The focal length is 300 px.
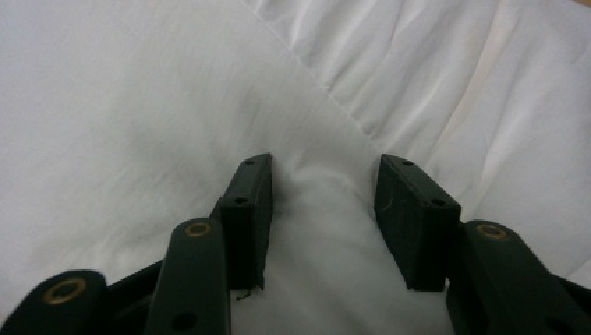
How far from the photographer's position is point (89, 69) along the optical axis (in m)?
0.167

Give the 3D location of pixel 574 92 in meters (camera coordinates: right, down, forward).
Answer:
(0.133, -0.035, 0.143)

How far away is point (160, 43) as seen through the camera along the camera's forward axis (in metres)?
0.169

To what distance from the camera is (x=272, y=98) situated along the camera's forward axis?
5.94 inches

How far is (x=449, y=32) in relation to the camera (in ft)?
0.523

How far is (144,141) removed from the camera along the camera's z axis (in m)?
0.150

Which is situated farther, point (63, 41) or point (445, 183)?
point (63, 41)

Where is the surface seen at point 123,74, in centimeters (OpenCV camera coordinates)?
(-9.3, -5.0, 16.4)

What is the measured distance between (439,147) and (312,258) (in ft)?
0.266

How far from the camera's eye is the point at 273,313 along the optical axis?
0.318 ft

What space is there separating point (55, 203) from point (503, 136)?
0.692ft

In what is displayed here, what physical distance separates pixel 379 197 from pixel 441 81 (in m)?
0.080

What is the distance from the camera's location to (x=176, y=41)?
0.556 ft

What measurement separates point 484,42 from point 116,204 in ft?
0.658

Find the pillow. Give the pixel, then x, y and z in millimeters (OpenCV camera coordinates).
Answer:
(140, 105), at (-80, -32, 156)

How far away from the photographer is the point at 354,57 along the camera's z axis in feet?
0.504
